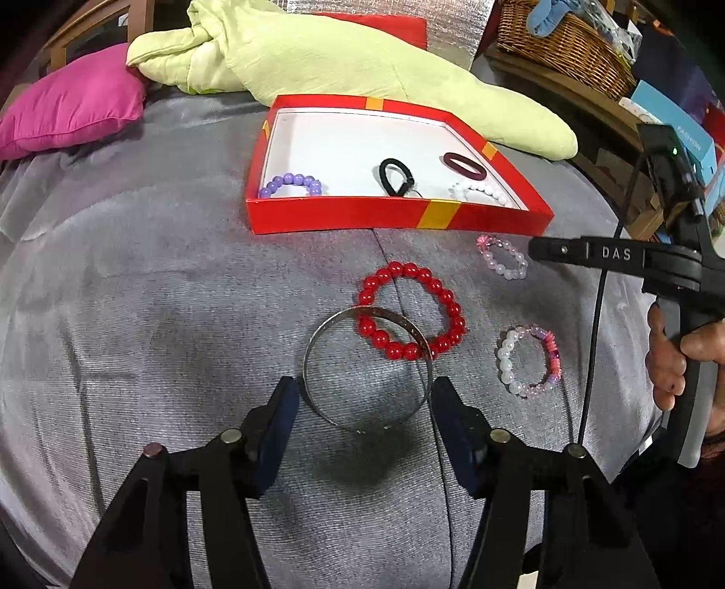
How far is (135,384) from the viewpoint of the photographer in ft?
0.35

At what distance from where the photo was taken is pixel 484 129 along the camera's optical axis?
0.37m

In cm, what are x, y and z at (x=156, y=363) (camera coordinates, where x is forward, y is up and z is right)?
(11.4, -2.7, -10.7)

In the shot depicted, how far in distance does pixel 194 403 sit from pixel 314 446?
0.06m

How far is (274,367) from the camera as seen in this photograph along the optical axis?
129 mm

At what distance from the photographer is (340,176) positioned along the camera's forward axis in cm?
22.4

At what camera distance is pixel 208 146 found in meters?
0.24

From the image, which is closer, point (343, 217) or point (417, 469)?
point (417, 469)

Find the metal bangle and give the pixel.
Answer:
(367, 368)

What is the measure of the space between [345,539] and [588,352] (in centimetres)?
21.2

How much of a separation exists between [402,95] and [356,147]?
18.8 cm

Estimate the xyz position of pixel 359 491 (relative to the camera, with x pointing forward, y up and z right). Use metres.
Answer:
(0.106, -0.080, -0.001)

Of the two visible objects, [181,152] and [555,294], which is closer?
[555,294]

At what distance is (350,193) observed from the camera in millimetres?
212

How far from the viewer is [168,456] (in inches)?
2.42

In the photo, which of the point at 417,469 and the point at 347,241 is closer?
the point at 417,469

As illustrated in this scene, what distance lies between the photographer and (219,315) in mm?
136

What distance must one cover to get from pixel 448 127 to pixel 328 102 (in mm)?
188
